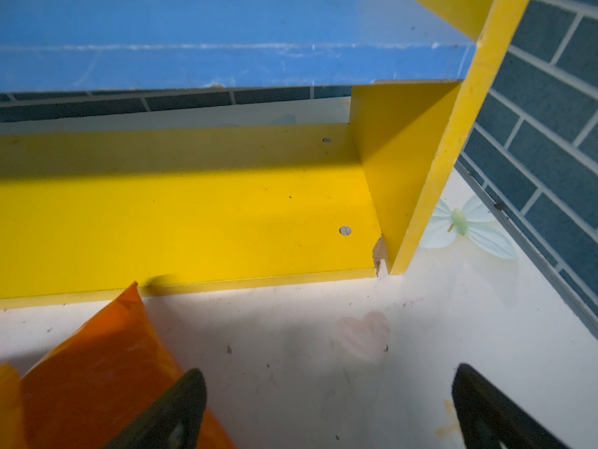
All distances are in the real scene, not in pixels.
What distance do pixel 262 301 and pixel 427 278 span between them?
0.13 metres

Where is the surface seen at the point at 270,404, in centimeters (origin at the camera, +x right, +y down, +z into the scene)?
(-1.5, 9.6, 14.3)

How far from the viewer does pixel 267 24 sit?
0.10 m

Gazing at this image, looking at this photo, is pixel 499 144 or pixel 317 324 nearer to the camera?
pixel 317 324

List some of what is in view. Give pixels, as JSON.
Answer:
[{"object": "orange bag", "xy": [107, 369]}]

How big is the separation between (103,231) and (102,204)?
3.2cm

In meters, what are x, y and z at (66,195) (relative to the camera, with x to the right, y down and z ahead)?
(-0.205, -0.024, 0.250)

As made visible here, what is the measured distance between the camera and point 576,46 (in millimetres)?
199

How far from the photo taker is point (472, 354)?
0.15 metres

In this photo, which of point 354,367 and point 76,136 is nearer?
point 354,367

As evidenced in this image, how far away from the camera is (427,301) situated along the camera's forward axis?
17.5cm

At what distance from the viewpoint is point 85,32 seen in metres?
0.10

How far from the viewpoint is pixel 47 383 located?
13.7 cm

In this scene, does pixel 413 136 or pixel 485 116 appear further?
pixel 485 116

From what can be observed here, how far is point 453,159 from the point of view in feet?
0.39

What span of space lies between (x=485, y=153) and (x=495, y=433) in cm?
33.9

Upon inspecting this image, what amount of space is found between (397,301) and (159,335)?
0.537 feet

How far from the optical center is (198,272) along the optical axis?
7.49 inches
